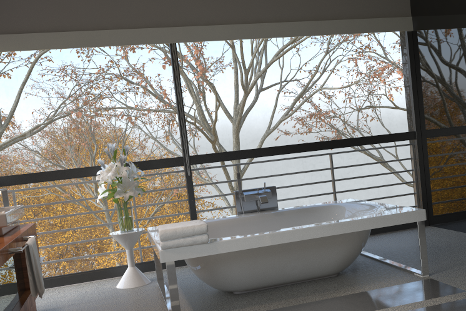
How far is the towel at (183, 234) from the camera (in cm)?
372.9
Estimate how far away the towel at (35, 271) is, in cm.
343.4
